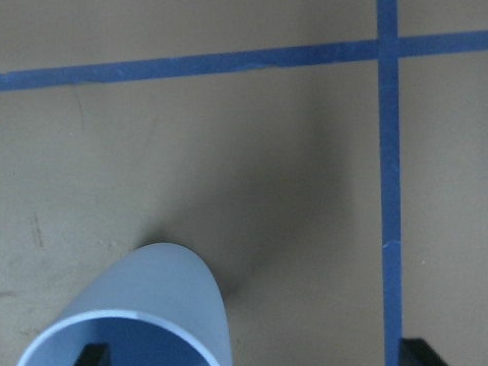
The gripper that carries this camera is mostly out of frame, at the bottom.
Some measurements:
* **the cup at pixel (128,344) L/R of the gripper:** Left
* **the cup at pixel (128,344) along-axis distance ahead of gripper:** 3 in
